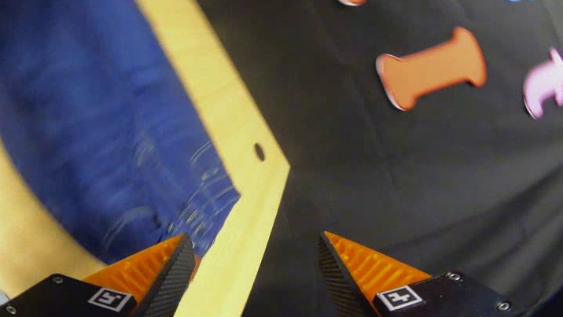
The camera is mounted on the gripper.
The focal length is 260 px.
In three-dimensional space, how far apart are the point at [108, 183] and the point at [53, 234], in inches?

About 3.2 inches

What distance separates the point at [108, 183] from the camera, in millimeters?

About 193 millimeters

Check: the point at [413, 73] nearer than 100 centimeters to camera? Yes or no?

Yes

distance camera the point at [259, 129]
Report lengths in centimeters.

About 58.6 centimeters

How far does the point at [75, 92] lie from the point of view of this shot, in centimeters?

About 17.4 centimeters

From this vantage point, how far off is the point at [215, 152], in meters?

About 0.370 meters

